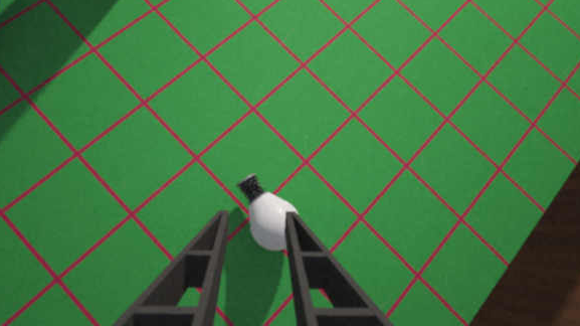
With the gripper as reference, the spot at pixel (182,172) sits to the left.
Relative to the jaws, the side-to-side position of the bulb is 4 mm to the right.
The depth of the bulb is 136 mm.
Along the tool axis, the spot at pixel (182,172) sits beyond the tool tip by 46 mm.
